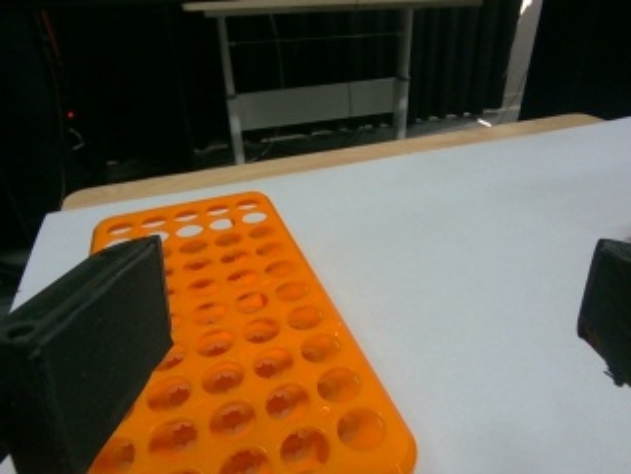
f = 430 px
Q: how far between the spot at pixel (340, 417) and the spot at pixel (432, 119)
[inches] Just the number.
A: 99.5
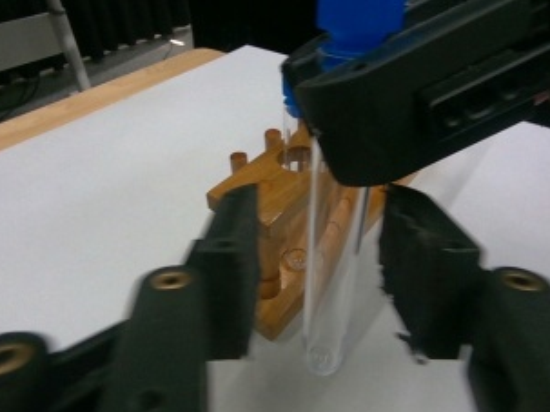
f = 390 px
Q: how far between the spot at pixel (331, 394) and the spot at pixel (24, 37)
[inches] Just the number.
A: 68.6
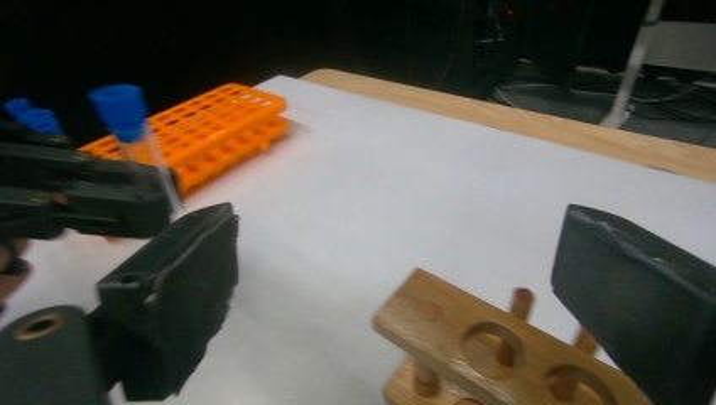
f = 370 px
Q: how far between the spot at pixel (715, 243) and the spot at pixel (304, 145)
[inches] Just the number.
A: 14.8
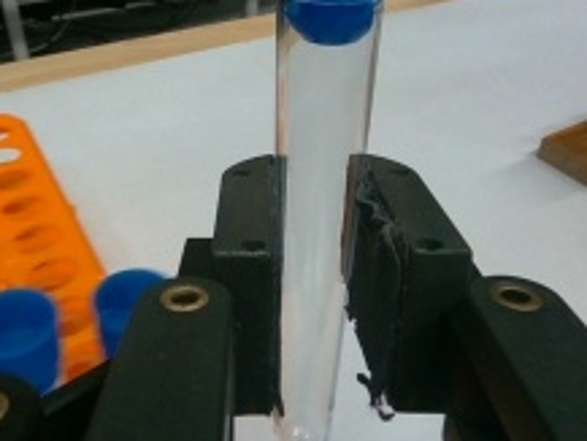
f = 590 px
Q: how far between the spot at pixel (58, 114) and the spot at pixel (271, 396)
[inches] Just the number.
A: 13.7
